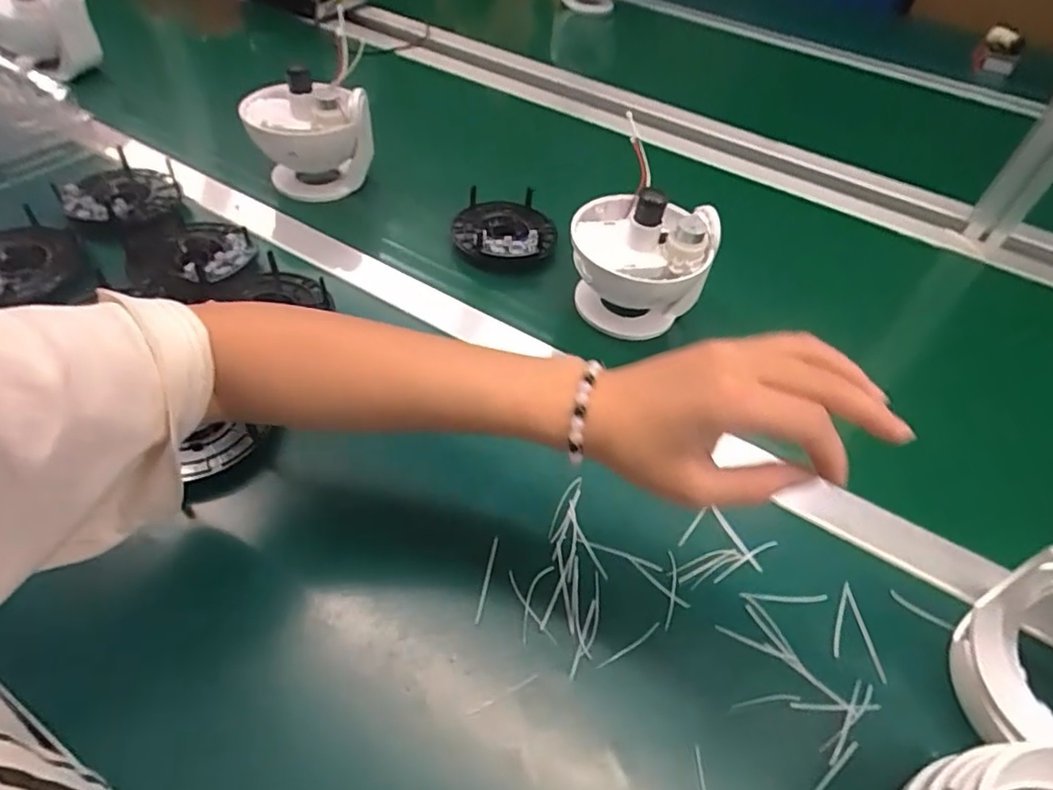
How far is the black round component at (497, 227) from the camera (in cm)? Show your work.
Opposite edges: (450, 231), (556, 231)
Actual size ≈ 10.5 cm
Size in pixels = 556 − 450 = 106 px
Focal length ≈ 600 px
Depth = focal length × actual size / size in pixels = 600 × 10.5 / 106 = 59.4 cm
